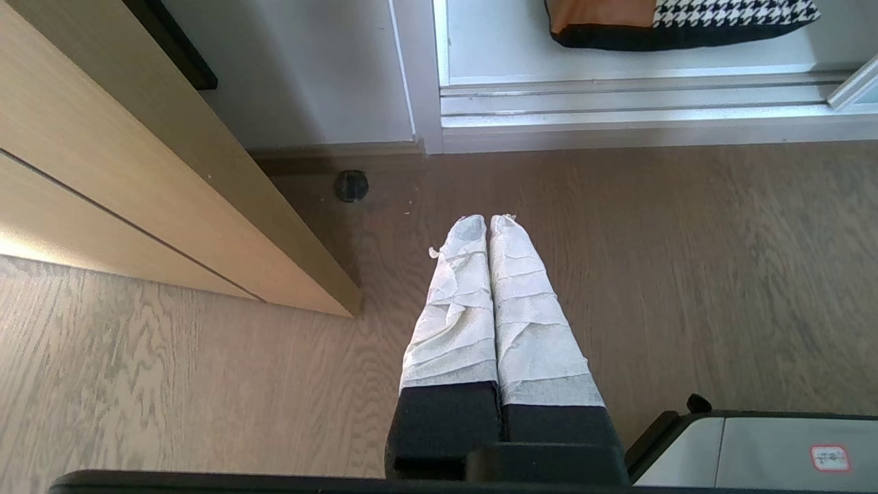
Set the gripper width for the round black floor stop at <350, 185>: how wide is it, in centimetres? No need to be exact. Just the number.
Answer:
6
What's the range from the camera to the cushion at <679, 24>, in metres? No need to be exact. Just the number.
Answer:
0.73
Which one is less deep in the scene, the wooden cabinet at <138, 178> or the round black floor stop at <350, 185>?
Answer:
wooden cabinet
